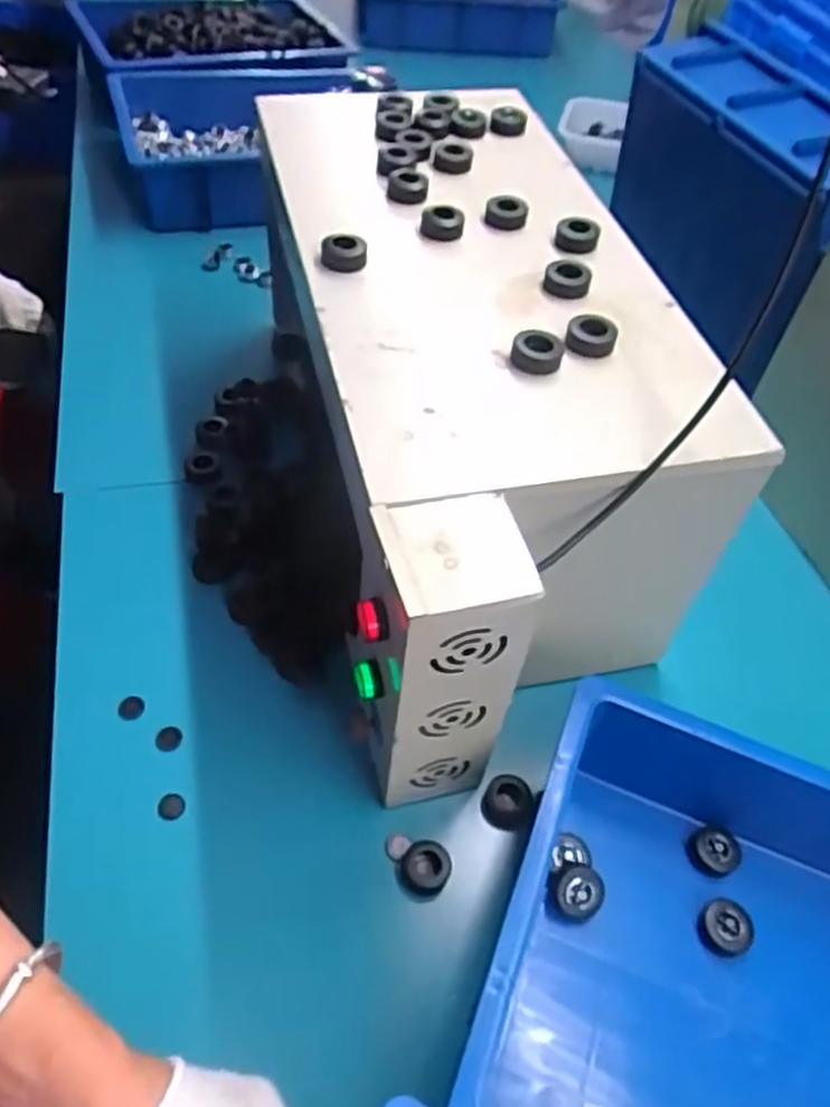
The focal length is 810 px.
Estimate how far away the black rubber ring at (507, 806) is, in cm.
68.0
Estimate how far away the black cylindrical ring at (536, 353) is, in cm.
60.2
